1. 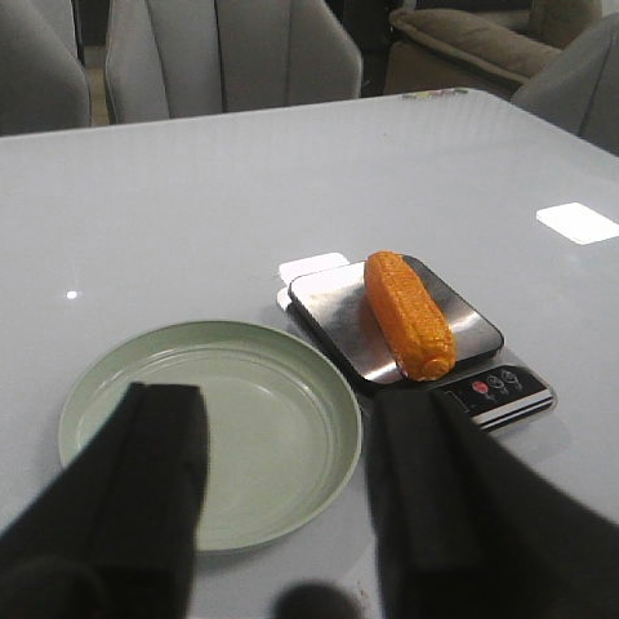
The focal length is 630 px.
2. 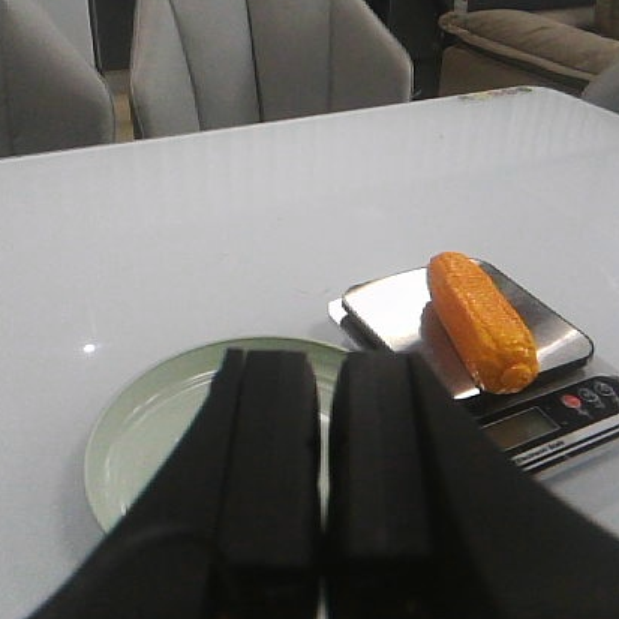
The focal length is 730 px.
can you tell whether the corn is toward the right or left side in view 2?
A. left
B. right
B
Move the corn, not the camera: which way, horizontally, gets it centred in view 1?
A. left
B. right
A
